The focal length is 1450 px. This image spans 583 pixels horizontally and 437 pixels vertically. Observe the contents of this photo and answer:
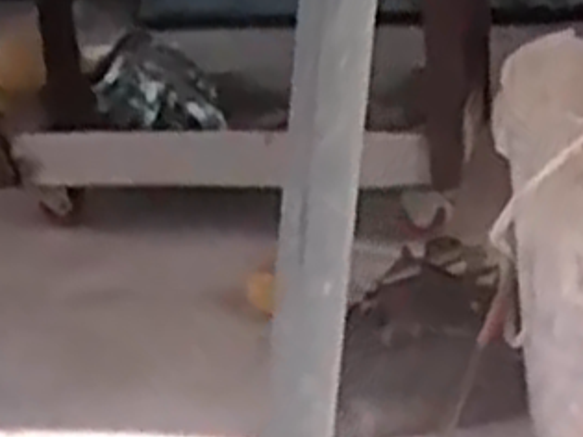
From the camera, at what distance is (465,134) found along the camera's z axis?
1.996 meters

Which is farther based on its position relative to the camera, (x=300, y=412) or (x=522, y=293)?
(x=522, y=293)

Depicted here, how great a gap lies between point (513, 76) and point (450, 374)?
0.322 meters

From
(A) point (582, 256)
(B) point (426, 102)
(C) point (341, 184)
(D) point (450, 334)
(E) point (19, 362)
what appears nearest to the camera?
(C) point (341, 184)

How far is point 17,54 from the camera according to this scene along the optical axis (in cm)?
260.5

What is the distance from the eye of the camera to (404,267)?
165.4 centimetres

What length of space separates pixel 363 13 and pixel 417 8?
4.145ft

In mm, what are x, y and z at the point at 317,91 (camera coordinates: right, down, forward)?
(11, -54, 613)

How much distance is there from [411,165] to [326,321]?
120.8cm

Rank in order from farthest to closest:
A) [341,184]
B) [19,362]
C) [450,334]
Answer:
1. [19,362]
2. [450,334]
3. [341,184]

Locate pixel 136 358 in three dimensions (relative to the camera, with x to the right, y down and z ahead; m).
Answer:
(-0.185, 0.166, 1.719)

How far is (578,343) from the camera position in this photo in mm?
1327

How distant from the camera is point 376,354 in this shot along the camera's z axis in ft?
4.989

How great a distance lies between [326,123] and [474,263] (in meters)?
1.135

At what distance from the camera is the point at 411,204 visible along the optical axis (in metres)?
1.887

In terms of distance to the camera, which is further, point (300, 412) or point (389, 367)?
point (389, 367)

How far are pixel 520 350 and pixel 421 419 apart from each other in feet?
0.429

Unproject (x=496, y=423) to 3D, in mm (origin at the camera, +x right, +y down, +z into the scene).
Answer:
(204, 203, 1439)

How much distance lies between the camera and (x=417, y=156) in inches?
72.68

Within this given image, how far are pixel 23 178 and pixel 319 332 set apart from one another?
1.401m

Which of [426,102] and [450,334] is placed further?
[426,102]

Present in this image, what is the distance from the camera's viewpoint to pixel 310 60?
1.998ft

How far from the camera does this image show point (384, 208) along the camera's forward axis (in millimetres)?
1875
